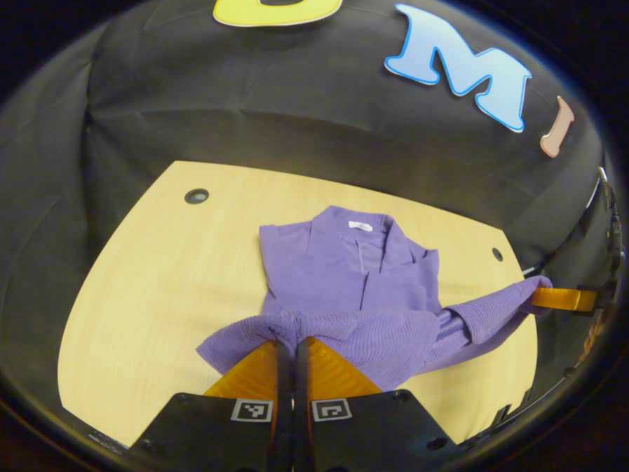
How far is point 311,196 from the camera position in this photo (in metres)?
0.55

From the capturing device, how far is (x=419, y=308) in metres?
0.37

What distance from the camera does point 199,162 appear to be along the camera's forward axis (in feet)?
1.88

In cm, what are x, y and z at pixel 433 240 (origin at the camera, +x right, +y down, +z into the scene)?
(32.2, 1.0, 54.7)

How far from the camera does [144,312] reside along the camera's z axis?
0.876ft

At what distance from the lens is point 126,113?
1.327 feet

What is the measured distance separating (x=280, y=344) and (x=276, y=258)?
0.915 ft

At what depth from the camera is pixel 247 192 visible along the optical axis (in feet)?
1.74

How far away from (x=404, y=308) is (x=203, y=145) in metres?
0.66

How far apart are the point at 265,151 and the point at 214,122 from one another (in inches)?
6.58

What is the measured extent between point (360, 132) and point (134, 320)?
0.64 meters

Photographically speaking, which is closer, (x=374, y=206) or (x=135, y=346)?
(x=135, y=346)

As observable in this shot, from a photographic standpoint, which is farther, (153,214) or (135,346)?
(153,214)

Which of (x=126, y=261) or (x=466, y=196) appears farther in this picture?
(x=466, y=196)

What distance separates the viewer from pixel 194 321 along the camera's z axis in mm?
287

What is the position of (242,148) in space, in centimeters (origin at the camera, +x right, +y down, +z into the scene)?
(-18.3, -26.6, 53.0)

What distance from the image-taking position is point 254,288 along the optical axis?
0.36 meters
